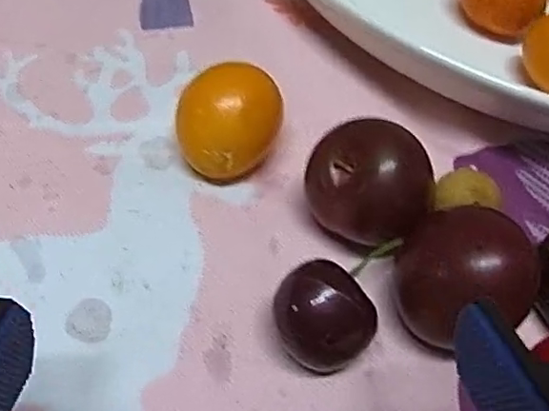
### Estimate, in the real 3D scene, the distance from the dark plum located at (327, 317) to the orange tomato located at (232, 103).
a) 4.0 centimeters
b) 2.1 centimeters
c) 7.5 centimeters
c

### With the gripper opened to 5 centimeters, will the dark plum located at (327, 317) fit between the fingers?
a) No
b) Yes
b

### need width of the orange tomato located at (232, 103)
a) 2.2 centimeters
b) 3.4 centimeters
b

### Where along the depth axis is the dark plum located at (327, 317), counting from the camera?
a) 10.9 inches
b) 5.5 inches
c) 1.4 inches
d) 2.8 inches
b

